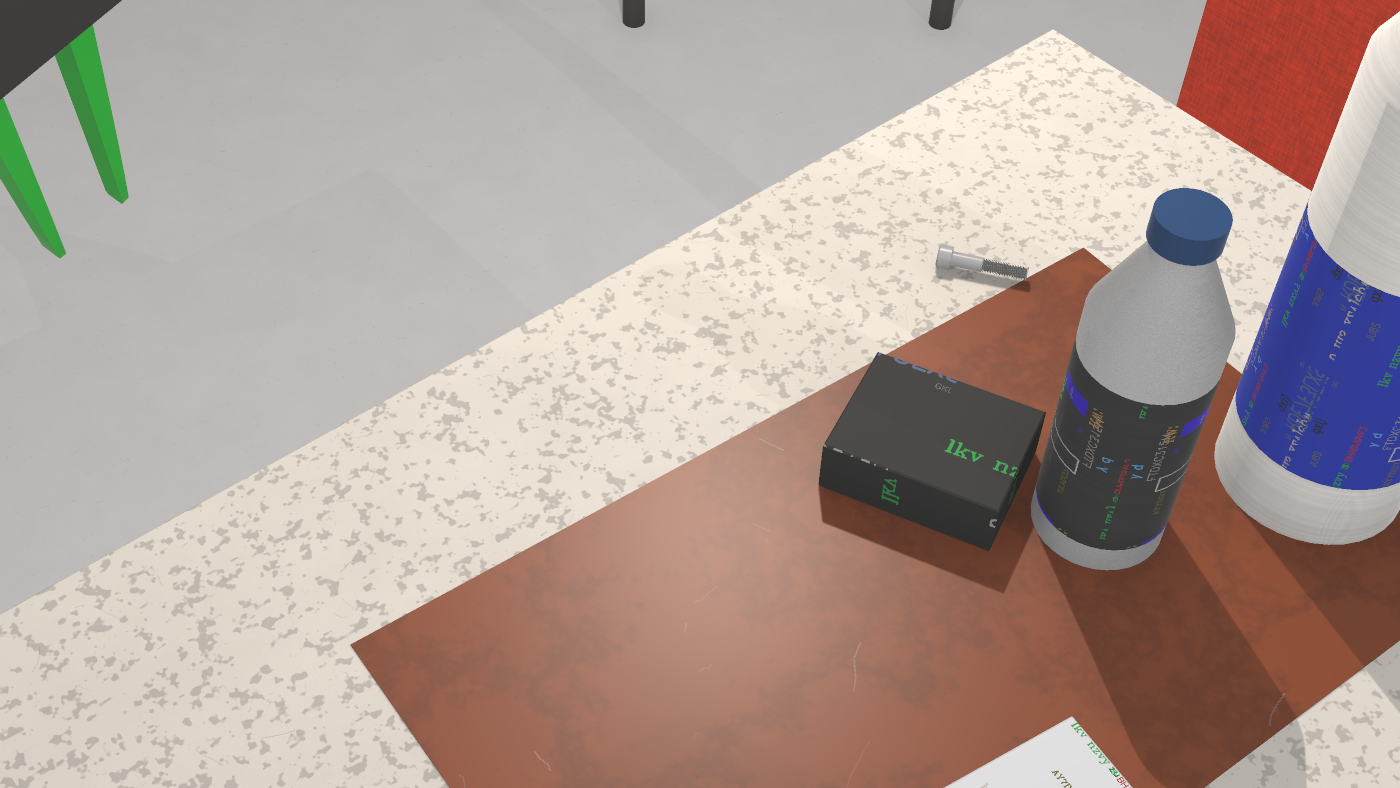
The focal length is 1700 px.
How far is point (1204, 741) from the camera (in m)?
0.710
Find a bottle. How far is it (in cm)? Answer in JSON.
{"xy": [1138, 389], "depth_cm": 68.1}
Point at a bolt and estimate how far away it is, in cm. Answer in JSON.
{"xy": [976, 263], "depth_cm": 88.8}
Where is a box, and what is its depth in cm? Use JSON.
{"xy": [931, 450], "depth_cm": 77.4}
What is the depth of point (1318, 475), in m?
0.750
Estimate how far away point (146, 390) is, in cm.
167.8
